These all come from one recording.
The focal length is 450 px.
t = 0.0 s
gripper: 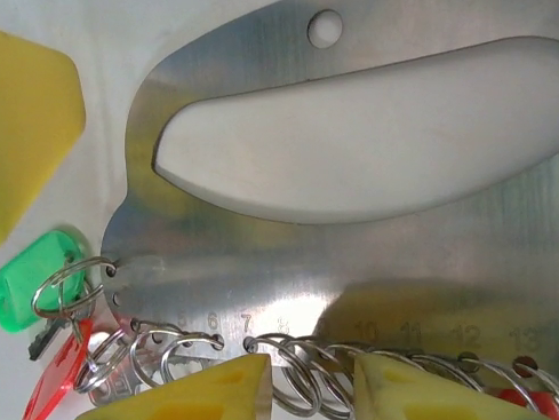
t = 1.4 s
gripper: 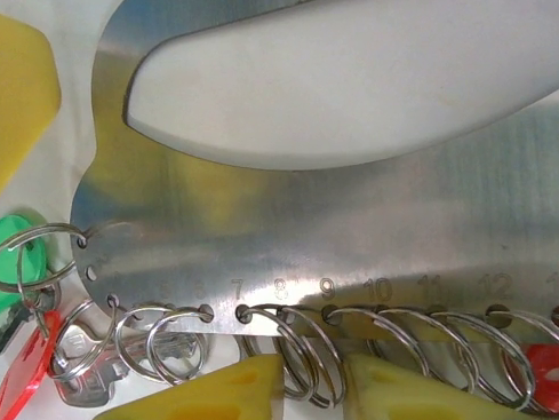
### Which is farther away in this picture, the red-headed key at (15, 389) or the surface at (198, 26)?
the red-headed key at (15, 389)

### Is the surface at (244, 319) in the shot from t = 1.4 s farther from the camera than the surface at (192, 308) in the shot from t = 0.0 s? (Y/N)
N

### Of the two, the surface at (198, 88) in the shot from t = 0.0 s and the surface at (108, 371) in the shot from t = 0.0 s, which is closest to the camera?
the surface at (198, 88) in the shot from t = 0.0 s

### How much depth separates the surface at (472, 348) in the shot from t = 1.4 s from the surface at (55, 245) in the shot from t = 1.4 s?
~42 millimetres

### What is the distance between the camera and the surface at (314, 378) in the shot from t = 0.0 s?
~110 millimetres

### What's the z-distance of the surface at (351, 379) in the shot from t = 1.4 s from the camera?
~78 millimetres

